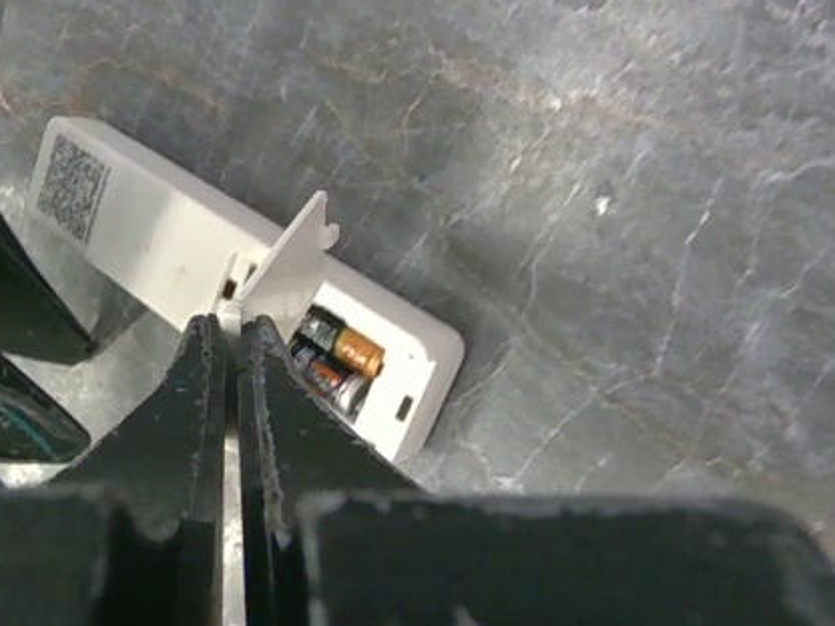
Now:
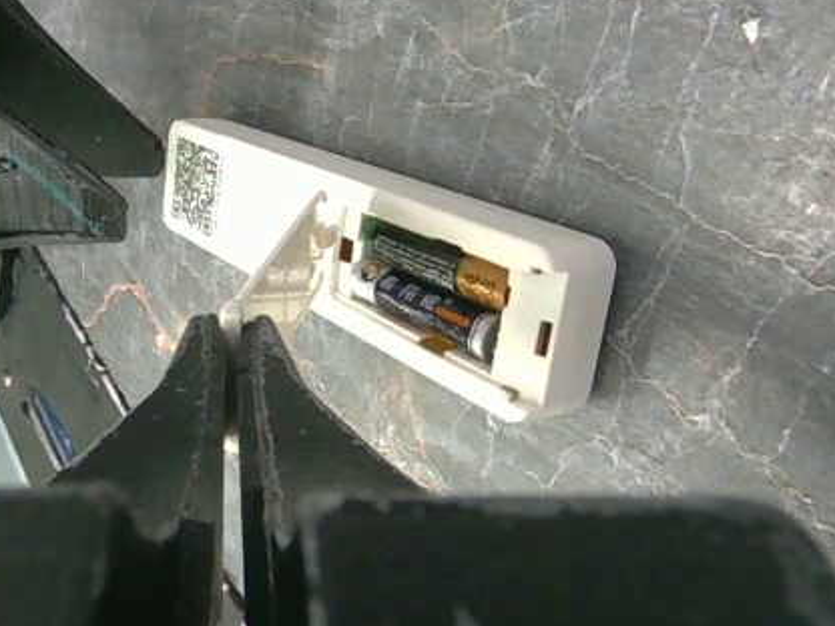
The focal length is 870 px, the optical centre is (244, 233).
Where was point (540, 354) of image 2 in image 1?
[399, 419]
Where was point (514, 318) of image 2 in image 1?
[384, 388]
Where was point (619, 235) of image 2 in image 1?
[469, 329]
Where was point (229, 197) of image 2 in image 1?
[108, 210]
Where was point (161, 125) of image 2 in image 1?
[23, 103]
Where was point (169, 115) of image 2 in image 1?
[33, 95]
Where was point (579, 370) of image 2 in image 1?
[421, 431]
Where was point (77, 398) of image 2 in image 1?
out of view
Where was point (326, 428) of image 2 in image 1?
on the gripper
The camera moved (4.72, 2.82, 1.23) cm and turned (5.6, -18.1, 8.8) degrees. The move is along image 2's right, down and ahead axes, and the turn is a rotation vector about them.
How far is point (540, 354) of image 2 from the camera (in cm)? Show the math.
In image 1: (399, 419)
Lens distortion: small
Corrected for the turn = (399, 419) rotated by (-5.6, 18.1, -8.8) degrees = (759, 486)
Shift in x = 759 - 540 = 219 px
Pixels from centre = 759 - 244 = 515 px
Depth = (focal length * move right - pixels from centre * move ahead) / shift = (870 * 4.72 - 515 * 1.23) / 219 = (4106.4 - 633.45) / 219 = 3472.95 / 219 = 15.9 cm
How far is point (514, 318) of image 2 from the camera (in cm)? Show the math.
In image 1: (384, 388)
Lens distortion: small
Corrected for the turn = (384, 388) rotated by (-5.6, 18.1, -8.8) degrees = (732, 452)
Shift in x = 732 - 514 = 218 px
Pixels from centre = 732 - 244 = 488 px
Depth = (focal length * move right - pixels from centre * move ahead) / shift = (870 * 4.72 - 488 * 1.23) / 218 = (4106.4 - 600.24) / 218 = 3506.16 / 218 = 16.1 cm
